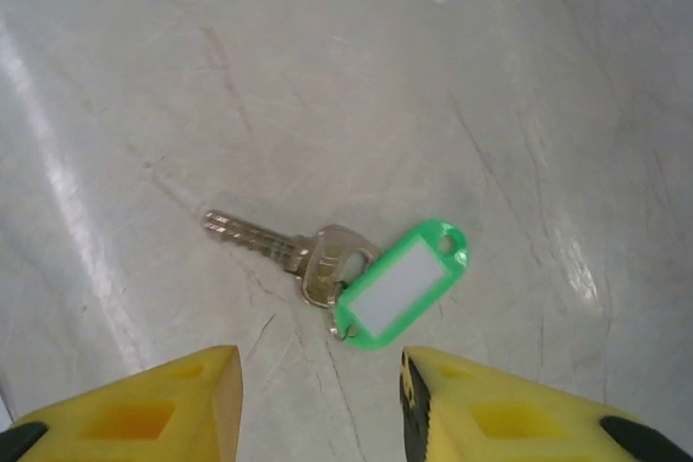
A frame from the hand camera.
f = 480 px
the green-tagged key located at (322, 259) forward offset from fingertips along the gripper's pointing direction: 0.05 metres
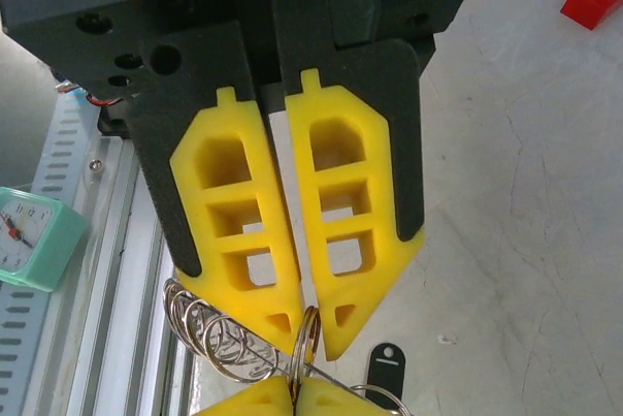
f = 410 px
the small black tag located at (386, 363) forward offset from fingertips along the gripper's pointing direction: 0.13 metres
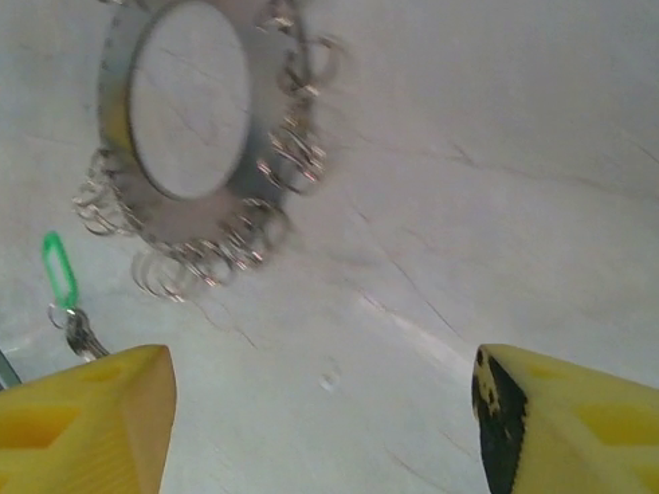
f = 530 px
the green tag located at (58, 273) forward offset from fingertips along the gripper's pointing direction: 0.18 metres
